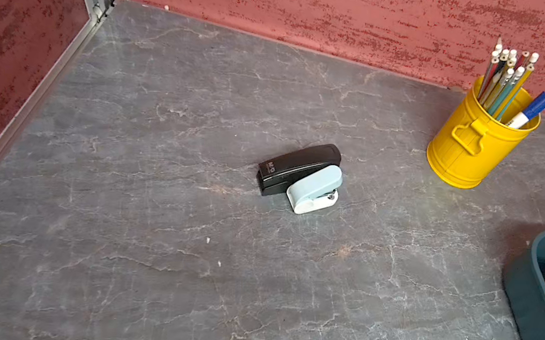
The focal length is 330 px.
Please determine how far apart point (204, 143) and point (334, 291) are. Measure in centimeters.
23.8

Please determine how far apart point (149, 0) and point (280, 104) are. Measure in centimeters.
30.8

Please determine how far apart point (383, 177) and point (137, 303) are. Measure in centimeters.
33.4

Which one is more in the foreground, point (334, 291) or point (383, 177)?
point (334, 291)

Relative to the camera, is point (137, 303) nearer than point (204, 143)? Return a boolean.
True

